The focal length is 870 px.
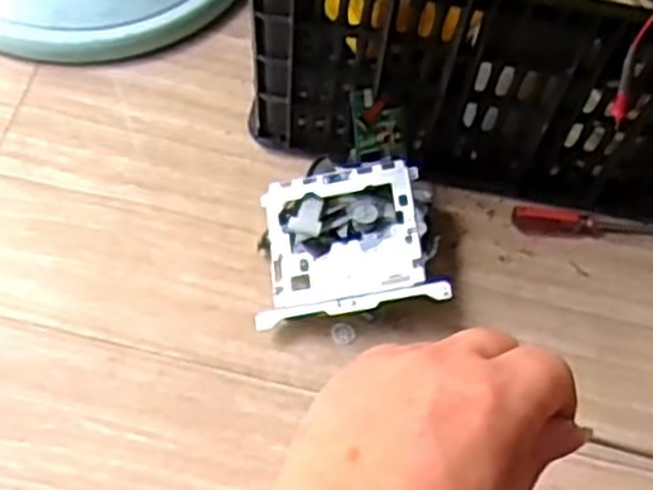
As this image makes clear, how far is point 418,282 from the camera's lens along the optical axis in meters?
0.77

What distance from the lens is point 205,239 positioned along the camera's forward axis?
852mm

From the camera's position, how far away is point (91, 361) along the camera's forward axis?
79.2 cm

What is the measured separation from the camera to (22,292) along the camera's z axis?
2.703 feet

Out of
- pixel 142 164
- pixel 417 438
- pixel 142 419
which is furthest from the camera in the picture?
pixel 142 164

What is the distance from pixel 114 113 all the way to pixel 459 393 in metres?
0.73

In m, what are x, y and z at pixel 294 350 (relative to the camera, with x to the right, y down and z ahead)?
(-0.029, 0.096, 0.797)

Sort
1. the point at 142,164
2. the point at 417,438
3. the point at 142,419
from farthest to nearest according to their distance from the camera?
the point at 142,164 > the point at 142,419 > the point at 417,438

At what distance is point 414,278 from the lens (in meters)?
0.78

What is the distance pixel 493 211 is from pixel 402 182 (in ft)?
0.41

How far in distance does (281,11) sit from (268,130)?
0.18 m

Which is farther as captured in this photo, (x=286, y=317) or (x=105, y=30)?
(x=105, y=30)

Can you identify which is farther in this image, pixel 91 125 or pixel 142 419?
pixel 91 125

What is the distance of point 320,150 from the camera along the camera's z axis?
0.88 meters

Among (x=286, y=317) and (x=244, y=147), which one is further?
(x=244, y=147)

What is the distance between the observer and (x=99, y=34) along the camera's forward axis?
93.1cm

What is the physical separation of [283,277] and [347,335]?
81 millimetres

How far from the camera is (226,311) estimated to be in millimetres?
818

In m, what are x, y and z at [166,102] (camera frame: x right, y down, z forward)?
(-0.171, -0.151, 0.932)

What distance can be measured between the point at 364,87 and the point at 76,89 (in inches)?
13.10

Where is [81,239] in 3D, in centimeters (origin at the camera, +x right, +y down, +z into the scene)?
(-23.8, -0.6, 85.3)

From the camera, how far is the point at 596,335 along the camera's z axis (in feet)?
2.73

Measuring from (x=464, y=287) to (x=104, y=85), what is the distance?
0.44 metres
